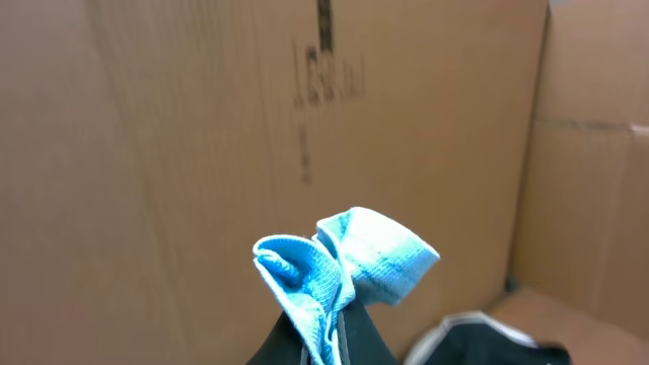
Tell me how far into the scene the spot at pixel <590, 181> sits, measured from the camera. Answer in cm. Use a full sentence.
From the look of it, the spot at pixel <590, 181> is 71.2 cm from the camera.

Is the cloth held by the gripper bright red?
No, it's light blue.

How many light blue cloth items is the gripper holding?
The gripper is holding one light blue cloth item.

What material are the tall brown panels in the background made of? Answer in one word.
Cardboard

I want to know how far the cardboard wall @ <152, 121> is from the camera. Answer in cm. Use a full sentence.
The picture puts the cardboard wall @ <152, 121> at a depth of 30.4 cm.

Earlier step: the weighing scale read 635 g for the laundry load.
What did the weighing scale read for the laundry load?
The scale read 635 g for the laundry load.

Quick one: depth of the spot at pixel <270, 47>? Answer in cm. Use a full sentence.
The camera sees the spot at pixel <270, 47> at a depth of 35.0 cm.

